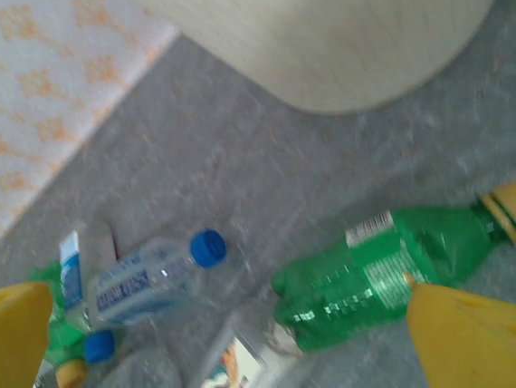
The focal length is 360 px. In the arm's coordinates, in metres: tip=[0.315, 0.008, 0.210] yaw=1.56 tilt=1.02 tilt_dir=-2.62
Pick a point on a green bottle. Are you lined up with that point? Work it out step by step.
Green bottle: pixel (351, 287)
Spot straight below the gripper: (392, 303)
Error right in the image ≈ -0.021 m
Error up in the image ≈ 0.009 m
Image right, in the arm's axes = (cos(yaw), sin(yaw)) = (cos(1.56), sin(1.56)) = (0.011, 1.000)
Image up, in the arm's axes = (-sin(yaw), cos(yaw)) = (-1.000, 0.011)
Move = error right × image right + error up × image up = -0.021 × (0.011, 1.000) + 0.009 × (-1.000, 0.011) = (-0.009, -0.021) m
Goal = tip + move = (0.315, 0.008) + (-0.009, -0.021) = (0.306, -0.013) m
Length of the move = √((-0.009)² + (-0.021)²) = 0.023 m
Lined up (within 0.02 m)? 0.023 ≥ 0.02, so no
